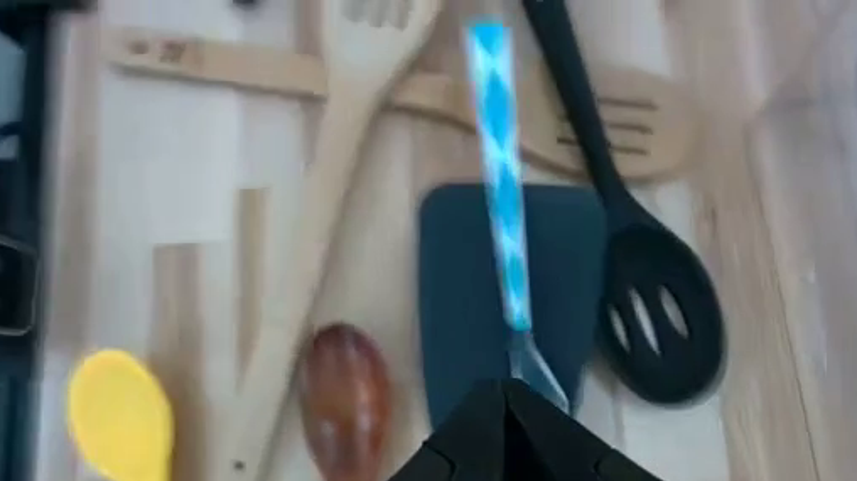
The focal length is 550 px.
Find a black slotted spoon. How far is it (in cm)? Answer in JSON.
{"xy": [668, 368], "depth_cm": 23.7}
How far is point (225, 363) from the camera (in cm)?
25.9
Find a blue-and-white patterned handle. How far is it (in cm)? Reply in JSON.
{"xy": [488, 43], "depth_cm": 21.0}
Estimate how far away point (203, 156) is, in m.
0.279
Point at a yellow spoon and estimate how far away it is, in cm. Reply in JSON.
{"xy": [120, 422], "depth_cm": 24.5}
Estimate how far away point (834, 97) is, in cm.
27.0
